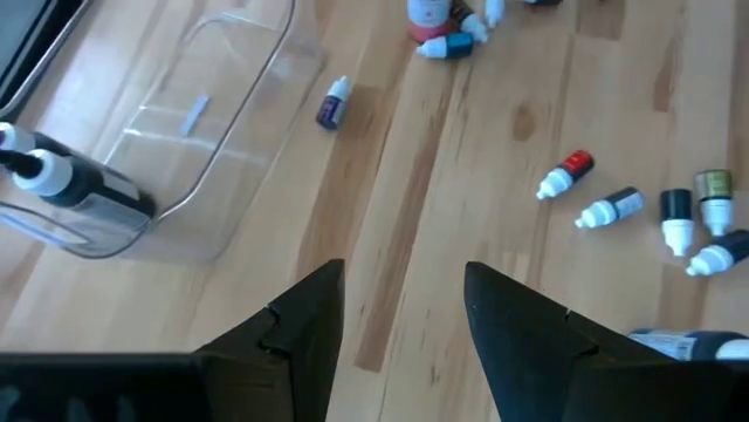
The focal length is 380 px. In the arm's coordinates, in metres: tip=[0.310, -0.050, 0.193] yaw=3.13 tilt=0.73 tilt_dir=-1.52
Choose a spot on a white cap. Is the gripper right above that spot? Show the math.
White cap: at (677, 229)
Going straight down, the gripper lands at: (406, 331)
Offset right in the image ≈ 0.197 m
Offset up in the image ≈ 0.067 m
Image right, in the arm's axes = (cos(yaw), sin(yaw)) = (cos(3.13), sin(3.13)) = (-1.000, 0.012)
Image up, in the arm's axes = (-sin(yaw), cos(yaw)) = (-0.012, -1.000)
Move = offset right · image right + offset up · image up = 0.197 · (-1.000, 0.012) + 0.067 · (-0.012, -1.000) = (-0.198, -0.065) m
Target = tip + move = (0.310, -0.050) + (-0.198, -0.065) = (0.112, -0.115) m
Length of the move = √((-0.198)² + (-0.065)²) = 0.208 m
Lined up (within 0.02 m)? 0.208 ≥ 0.02, so no
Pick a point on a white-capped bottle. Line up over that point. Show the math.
White-capped bottle: at (623, 203)
Going straight down, the gripper lands at: (406, 331)
Offset right in the image ≈ 0.161 m
Offset up in the image ≈ 0.086 m
Image right, in the arm's axes = (cos(yaw), sin(yaw)) = (cos(3.13), sin(3.13)) = (-1.000, 0.012)
Image up, in the arm's axes = (-sin(yaw), cos(yaw)) = (-0.012, -1.000)
Move = offset right · image right + offset up · image up = 0.161 · (-1.000, 0.012) + 0.086 · (-0.012, -1.000) = (-0.162, -0.084) m
Target = tip + move = (0.310, -0.050) + (-0.162, -0.084) = (0.148, -0.134) m
Length of the move = √((-0.162)² + (-0.084)²) = 0.182 m
Lined up before moving (within 0.02 m)? 0.182 ≥ 0.02, so no
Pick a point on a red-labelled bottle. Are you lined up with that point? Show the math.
Red-labelled bottle: at (578, 163)
Going straight down, the gripper lands at: (406, 331)
Offset right in the image ≈ 0.135 m
Offset up in the image ≈ 0.119 m
Image right, in the arm's axes = (cos(yaw), sin(yaw)) = (cos(3.13), sin(3.13)) = (-1.000, 0.012)
Image up, in the arm's axes = (-sin(yaw), cos(yaw)) = (-0.012, -1.000)
Move = offset right · image right + offset up · image up = 0.135 · (-1.000, 0.012) + 0.119 · (-0.012, -1.000) = (-0.136, -0.117) m
Target = tip + move = (0.310, -0.050) + (-0.136, -0.117) = (0.174, -0.167) m
Length of the move = √((-0.136)² + (-0.117)²) = 0.179 m
Lined up (within 0.02 m)? 0.179 ≥ 0.02, so no
